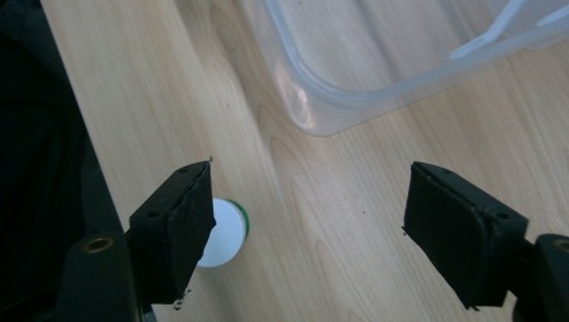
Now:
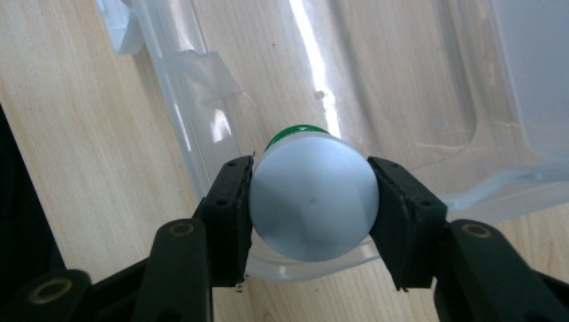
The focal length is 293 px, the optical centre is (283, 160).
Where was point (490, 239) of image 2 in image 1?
on the gripper
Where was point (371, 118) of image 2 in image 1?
[387, 55]
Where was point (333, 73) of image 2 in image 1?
[351, 22]
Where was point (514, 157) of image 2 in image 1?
[513, 78]
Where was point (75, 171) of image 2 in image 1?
[130, 119]
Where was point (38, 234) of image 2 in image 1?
[73, 216]
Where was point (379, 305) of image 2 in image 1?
hidden
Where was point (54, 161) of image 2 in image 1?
[110, 112]
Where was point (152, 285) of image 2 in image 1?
on the gripper
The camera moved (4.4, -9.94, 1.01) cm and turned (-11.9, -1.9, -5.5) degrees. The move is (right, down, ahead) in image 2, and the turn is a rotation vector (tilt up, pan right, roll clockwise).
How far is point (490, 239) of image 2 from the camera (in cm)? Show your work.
Same point in image 1: it moves with the camera, so can't triangulate
Depth ≈ 6.4 cm
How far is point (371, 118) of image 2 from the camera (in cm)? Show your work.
Same point in image 1: (387, 55)
Lens distortion: small
With the camera's turn undone = (387, 55) rotated by (11.9, 1.9, 5.5) degrees = (423, -10)
Disparity in y = -10 − 118 = -128 px
Pixels from centre = -10 − 160 = -170 px
Depth = (focal length × move down − pixels from centre × move ahead) ÷ disparity = (293 × (-9.94) − (-170) × 1.01) ÷ (-128) = (-2912.42 − (-171.7)) ÷ (-128) = -2740.72 ÷ (-128) = 21.4 cm
